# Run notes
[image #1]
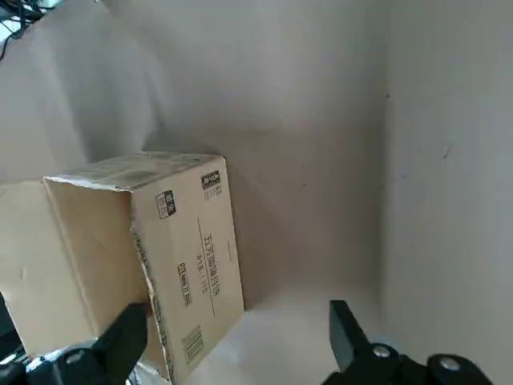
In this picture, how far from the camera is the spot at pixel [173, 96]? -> 56.6 cm
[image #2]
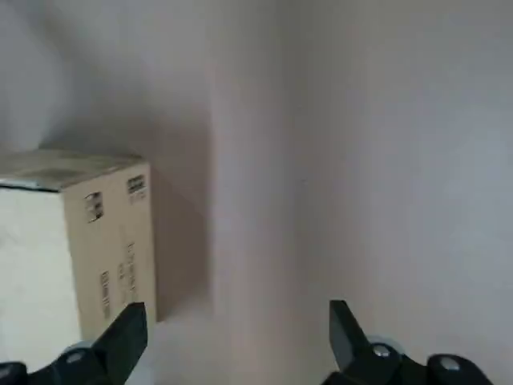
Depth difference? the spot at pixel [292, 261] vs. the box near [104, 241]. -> 10.2 cm
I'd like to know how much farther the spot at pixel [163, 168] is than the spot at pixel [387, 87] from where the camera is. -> 9.7 cm
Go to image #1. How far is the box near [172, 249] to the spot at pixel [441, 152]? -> 38.0 cm
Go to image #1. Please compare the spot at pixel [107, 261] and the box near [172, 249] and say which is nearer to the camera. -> The box near [172, 249]
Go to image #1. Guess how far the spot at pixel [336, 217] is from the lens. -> 47.1 cm
